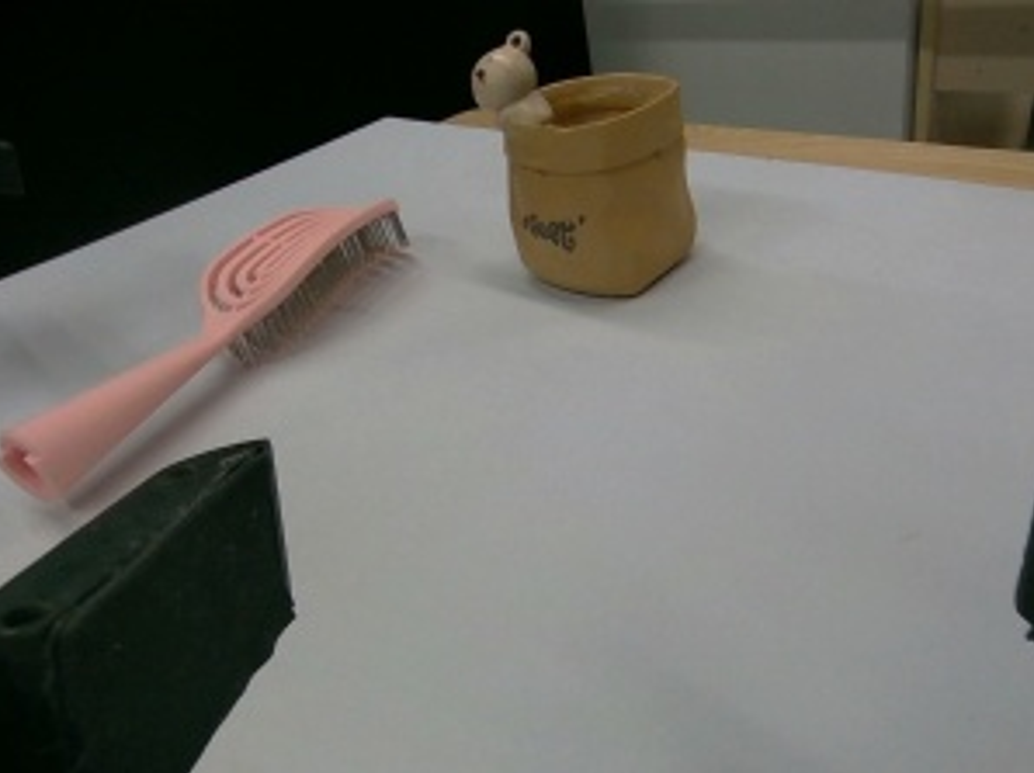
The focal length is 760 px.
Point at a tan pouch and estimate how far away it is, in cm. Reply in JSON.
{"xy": [602, 181], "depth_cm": 29.7}
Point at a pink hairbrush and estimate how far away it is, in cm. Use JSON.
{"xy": [220, 331], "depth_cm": 32.9}
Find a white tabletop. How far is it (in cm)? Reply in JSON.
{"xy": [820, 521], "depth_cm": 20.8}
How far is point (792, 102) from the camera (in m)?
1.471
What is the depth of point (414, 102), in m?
1.579
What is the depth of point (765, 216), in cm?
37.2
